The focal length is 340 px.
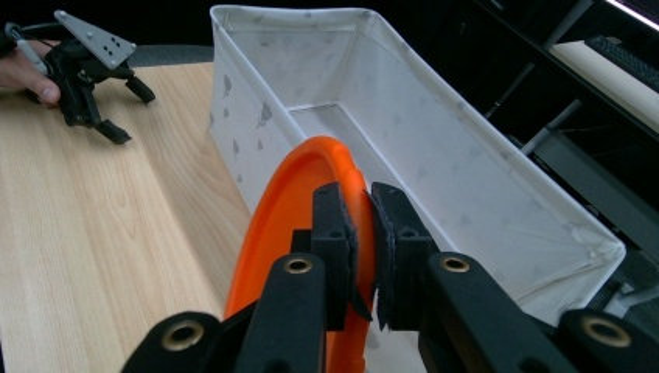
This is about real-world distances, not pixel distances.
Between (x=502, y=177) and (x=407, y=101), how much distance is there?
0.18 meters

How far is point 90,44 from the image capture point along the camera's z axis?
0.41m

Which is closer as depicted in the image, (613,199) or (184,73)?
(184,73)

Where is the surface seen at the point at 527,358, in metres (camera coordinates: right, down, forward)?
(0.028, 0.025, 0.048)

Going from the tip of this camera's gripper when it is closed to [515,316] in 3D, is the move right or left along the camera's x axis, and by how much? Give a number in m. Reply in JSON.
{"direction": "right", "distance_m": 0.022}

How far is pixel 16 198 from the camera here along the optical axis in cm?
38.1

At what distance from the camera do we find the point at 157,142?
48.6 centimetres

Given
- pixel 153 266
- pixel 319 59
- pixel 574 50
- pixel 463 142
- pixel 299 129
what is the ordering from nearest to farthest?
pixel 299 129, pixel 153 266, pixel 463 142, pixel 319 59, pixel 574 50

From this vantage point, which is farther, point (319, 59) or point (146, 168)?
point (319, 59)

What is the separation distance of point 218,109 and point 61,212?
0.715 ft

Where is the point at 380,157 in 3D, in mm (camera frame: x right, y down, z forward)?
(92, -51, 609)

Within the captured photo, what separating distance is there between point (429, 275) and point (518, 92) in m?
2.19

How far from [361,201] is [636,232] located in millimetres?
1855

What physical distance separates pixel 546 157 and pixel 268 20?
1604 millimetres

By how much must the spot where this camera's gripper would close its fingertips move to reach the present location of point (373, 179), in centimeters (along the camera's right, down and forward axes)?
(6.7, -1.8, 45.9)

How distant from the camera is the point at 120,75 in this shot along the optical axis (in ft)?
1.55

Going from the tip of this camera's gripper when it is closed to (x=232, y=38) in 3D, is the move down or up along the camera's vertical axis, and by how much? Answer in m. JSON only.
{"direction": "up", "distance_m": 0.200}

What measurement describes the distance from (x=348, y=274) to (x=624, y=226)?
1871 millimetres

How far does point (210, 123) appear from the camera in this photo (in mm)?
500

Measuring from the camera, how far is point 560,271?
41.2 centimetres

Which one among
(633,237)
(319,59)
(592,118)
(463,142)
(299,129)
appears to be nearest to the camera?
(299,129)

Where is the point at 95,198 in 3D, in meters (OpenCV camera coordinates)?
(-0.284, 0.015, 0.409)

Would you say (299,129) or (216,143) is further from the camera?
(216,143)

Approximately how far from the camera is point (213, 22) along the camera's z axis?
0.38 metres

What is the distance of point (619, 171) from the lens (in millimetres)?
1464

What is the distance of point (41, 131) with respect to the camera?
0.44 metres

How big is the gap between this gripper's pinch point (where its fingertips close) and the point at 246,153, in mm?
317
